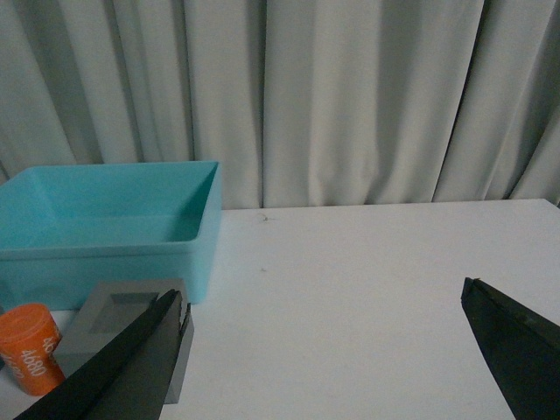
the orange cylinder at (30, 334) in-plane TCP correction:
23.3 centimeters left, 17.8 centimeters down
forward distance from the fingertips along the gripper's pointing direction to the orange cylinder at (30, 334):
13.7 centimeters
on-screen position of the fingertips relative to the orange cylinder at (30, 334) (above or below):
above
